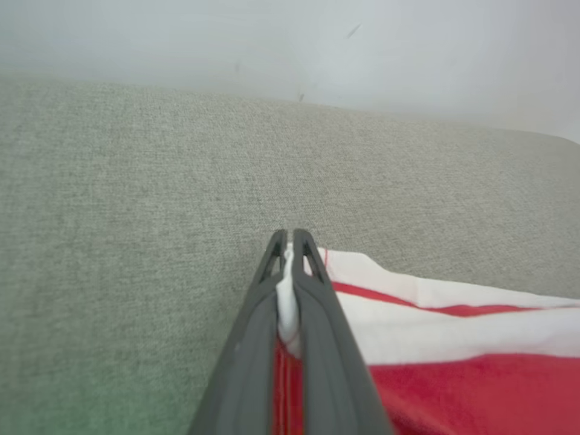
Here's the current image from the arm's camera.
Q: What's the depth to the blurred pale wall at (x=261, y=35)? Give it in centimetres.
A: Estimated at 30 cm.
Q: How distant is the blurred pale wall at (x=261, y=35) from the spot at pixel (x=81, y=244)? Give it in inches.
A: About 11 in.
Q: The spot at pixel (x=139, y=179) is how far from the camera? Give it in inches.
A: Maybe 5 in.
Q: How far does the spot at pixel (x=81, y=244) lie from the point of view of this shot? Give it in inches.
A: I'd estimate 4 in.
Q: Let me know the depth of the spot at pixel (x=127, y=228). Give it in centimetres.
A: 11 cm.
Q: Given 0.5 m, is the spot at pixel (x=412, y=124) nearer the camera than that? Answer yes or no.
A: Yes
